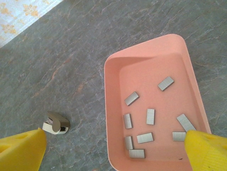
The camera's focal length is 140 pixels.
the staples at (151, 116) sideways distance from gripper: 6 cm right
the pink tray at (111, 107) forward distance from tips along the gripper's axis: 12 cm
jaw tips to the staples at (151, 116) forward along the tool axis: 11 cm
